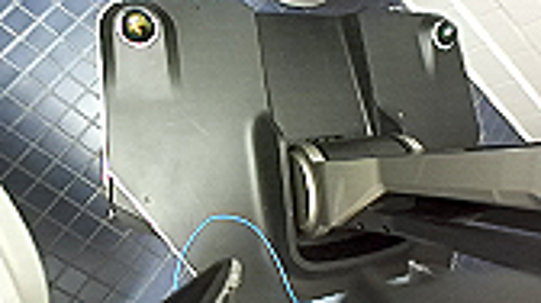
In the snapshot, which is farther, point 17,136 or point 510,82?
point 510,82

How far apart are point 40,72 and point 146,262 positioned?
1.510ft

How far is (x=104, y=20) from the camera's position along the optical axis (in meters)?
0.379

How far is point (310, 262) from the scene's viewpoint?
38.0 cm

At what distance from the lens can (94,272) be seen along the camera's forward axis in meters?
0.611

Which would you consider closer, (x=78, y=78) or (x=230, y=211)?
(x=230, y=211)

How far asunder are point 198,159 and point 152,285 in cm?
41.1

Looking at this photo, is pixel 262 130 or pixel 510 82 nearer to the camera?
pixel 262 130

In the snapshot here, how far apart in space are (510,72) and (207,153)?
902 millimetres

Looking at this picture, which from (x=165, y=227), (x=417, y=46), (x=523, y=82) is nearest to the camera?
(x=165, y=227)

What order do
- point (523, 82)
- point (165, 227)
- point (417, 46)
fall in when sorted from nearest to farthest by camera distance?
point (165, 227)
point (417, 46)
point (523, 82)

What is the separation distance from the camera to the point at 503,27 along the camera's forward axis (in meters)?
0.729

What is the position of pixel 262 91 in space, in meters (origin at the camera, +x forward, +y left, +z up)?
(0.428, 0.006, 0.100)

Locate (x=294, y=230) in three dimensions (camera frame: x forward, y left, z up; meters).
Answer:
(0.377, -0.036, -0.093)

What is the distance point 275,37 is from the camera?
0.500 m

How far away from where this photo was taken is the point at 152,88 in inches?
15.19

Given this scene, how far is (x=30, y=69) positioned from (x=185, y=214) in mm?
510

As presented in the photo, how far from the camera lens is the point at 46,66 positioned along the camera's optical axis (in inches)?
23.63

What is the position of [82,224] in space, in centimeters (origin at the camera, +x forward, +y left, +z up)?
(60.8, 39.0, -13.6)

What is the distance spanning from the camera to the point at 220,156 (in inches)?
15.67

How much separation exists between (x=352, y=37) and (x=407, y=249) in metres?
0.371

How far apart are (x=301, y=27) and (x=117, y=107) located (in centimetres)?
34.1

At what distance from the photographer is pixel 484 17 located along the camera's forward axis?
73.9 centimetres
